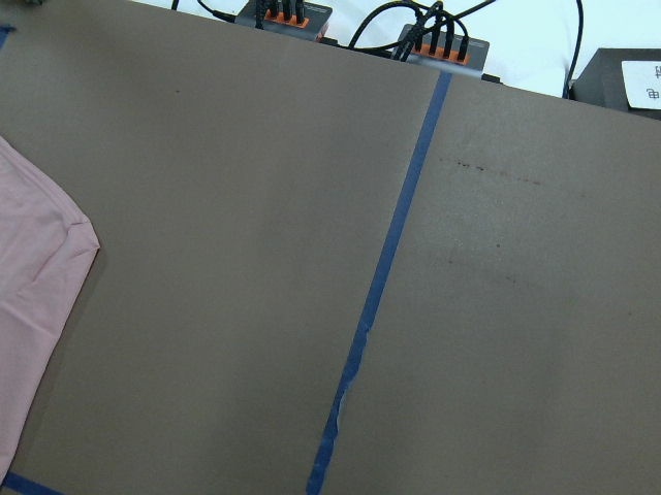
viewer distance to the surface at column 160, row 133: 15.8 inches
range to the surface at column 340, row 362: 13.4 inches
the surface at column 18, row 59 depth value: 17.0 inches
